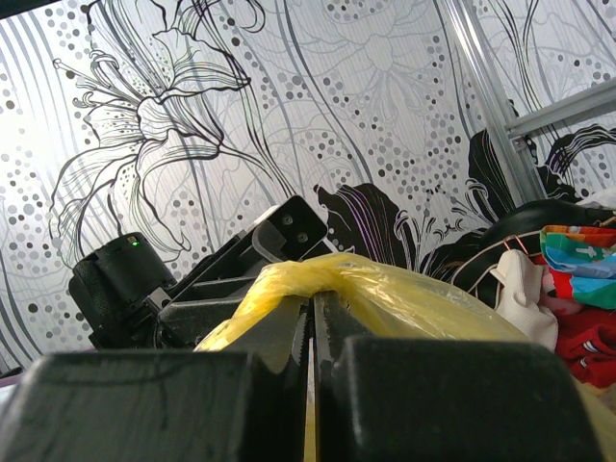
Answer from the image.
Question: Quick one: depth of the point at column 487, row 232? No need to be exact.
Answer: 71 centimetres

Question: Between the point at column 454, row 63 and the point at column 487, row 232, what's the distance? No need to be exact.
Answer: 36 centimetres

Question: Checking: how far is the point at column 237, row 193 from my camera right now? No need to be exact.
Answer: 71 centimetres

Question: What depth does the camera see the point at column 454, row 53 at? No need to be exact.
Answer: 77 centimetres

Question: how far the point at column 40, row 200 from the point at column 237, row 193
No need to be exact.
Answer: 34 centimetres

Question: Give me the depth of the point at column 454, row 63. No need to be exact.
Answer: 77 centimetres

Question: How far is the point at column 371, row 73 from me, looking through this camera? No need to be exact.
Answer: 74 centimetres

